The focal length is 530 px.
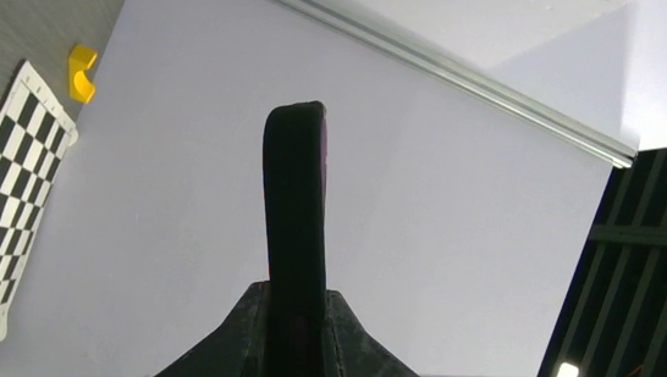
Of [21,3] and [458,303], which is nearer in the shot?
[21,3]

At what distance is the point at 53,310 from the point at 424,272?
24.60 inches

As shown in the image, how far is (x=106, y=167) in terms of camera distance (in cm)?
81.7

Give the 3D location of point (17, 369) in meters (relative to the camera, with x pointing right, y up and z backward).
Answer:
(-0.496, -0.283, -0.772)

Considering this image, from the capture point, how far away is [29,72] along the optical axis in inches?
20.86

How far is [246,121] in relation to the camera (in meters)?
0.875

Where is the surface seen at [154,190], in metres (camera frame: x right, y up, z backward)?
(-0.289, -0.004, -0.834)

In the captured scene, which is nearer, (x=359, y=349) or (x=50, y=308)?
(x=359, y=349)

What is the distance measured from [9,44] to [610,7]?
65.8cm

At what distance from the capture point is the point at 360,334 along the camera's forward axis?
0.099 m

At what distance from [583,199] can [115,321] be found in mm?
874

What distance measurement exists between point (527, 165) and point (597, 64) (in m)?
0.248

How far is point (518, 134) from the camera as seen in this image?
0.999 meters

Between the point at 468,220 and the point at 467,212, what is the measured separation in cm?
1.4

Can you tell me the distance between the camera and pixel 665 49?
0.708m

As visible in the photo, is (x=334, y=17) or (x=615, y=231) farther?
(x=615, y=231)

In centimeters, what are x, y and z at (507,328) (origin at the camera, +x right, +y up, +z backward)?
(32.3, -26.3, -98.3)

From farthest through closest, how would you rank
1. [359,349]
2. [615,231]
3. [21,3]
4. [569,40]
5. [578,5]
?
1. [615,231]
2. [569,40]
3. [578,5]
4. [21,3]
5. [359,349]

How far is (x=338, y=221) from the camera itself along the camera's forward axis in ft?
2.981

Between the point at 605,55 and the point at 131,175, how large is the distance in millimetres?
719

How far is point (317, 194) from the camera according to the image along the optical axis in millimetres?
112

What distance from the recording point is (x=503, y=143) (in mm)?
991

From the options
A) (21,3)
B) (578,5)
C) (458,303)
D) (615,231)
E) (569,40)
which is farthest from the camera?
(615,231)
